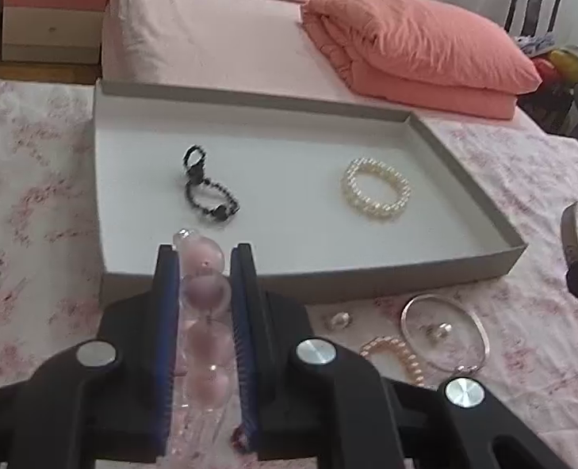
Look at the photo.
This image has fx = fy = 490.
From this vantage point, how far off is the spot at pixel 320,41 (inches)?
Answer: 60.1
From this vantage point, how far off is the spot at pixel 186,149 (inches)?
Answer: 15.3
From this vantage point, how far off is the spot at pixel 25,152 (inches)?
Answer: 12.8
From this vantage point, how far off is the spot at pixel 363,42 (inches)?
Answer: 51.7
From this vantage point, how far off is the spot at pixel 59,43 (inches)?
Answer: 68.2
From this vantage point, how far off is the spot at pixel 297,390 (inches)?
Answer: 3.0
